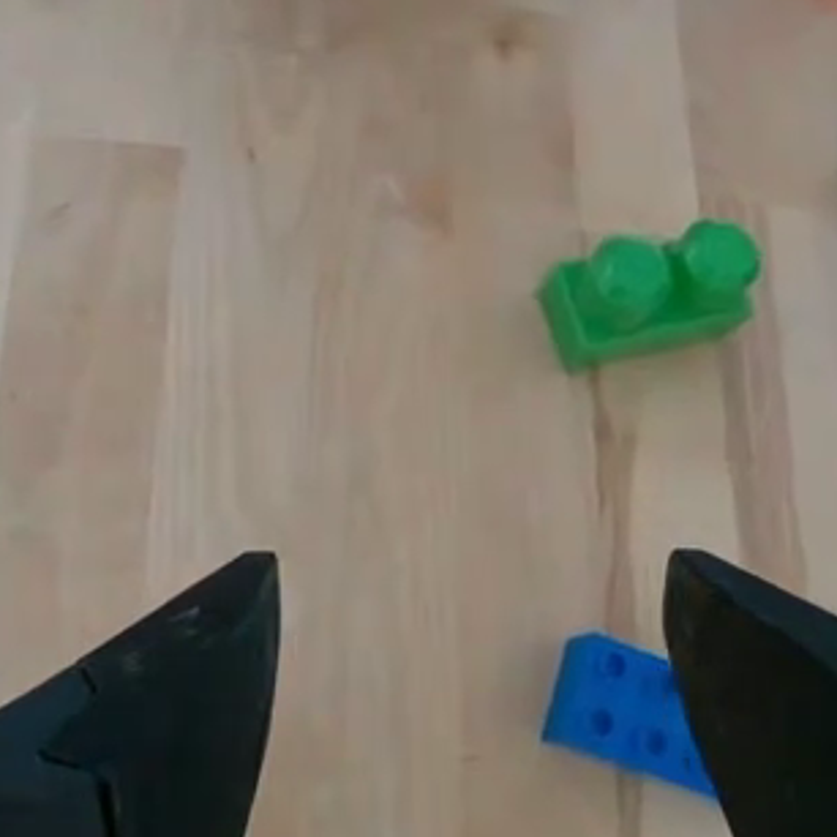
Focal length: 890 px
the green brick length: 2.7 in.
